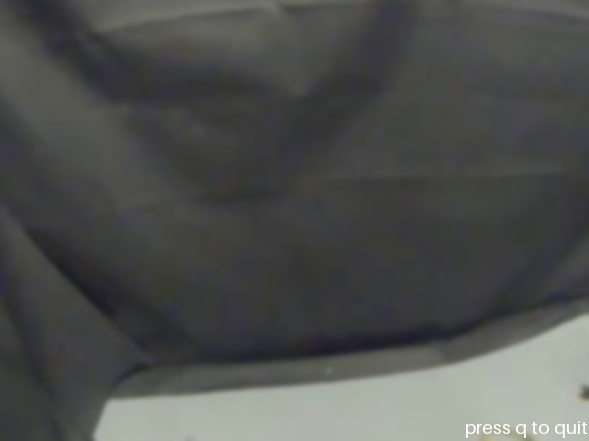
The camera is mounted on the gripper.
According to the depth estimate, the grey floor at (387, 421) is one hundred eight centimetres from the camera.
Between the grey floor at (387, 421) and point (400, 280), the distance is forty-two centimetres.
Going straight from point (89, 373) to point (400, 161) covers ninety-eight centimetres.
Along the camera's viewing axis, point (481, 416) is one hundred six centimetres out.
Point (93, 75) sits seventy-eight centimetres from the camera.
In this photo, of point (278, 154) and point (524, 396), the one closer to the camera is point (278, 154).
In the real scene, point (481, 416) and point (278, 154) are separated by ninety centimetres, point to point.
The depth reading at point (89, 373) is one hundred twelve centimetres.
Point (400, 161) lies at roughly eighty-eight centimetres from the camera.
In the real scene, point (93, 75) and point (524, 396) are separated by one hundred thirty-five centimetres, point to point.
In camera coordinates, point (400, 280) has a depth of one hundred nine centimetres.
